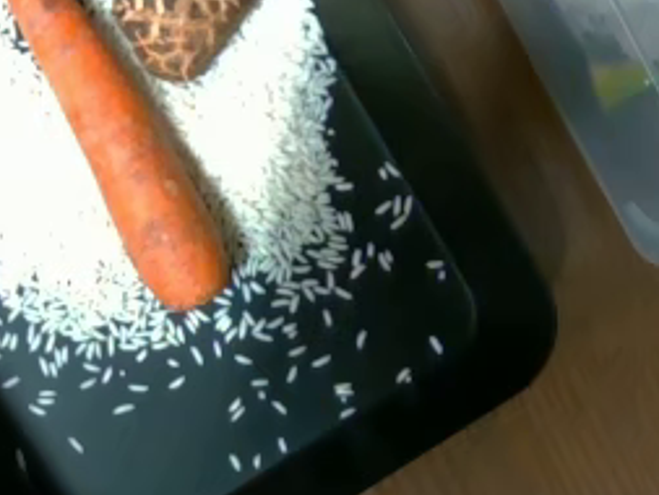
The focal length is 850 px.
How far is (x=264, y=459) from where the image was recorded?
0.959ft

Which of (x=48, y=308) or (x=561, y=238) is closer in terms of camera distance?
(x=48, y=308)

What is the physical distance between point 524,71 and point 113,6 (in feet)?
0.474

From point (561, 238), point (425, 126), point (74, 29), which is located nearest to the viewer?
point (74, 29)

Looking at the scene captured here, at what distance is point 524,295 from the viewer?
28.5cm

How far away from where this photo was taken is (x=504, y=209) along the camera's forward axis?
10.89 inches

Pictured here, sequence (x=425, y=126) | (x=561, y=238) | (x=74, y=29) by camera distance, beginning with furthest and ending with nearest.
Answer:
(x=561, y=238), (x=425, y=126), (x=74, y=29)

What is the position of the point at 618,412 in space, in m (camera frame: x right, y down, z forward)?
(0.104, 0.061, 0.325)

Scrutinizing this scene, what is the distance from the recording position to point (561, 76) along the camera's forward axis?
0.304 m

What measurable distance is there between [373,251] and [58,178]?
4.36 inches

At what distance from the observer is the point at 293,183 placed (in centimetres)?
29.4

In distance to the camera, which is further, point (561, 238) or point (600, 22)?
point (561, 238)

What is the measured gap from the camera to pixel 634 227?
319 mm

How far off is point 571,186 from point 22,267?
0.195 m

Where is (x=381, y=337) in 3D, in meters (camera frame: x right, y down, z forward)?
(0.017, 0.032, 0.301)

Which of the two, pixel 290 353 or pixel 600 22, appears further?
pixel 290 353

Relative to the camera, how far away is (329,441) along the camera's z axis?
295 millimetres

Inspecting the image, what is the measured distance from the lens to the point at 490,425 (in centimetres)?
31.5

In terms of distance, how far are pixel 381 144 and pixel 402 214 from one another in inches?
0.99

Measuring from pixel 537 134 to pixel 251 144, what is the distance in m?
0.103

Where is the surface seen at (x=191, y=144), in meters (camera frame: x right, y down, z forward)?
(-0.047, -0.035, 0.286)

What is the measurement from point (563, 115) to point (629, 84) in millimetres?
48

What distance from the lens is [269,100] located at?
292mm
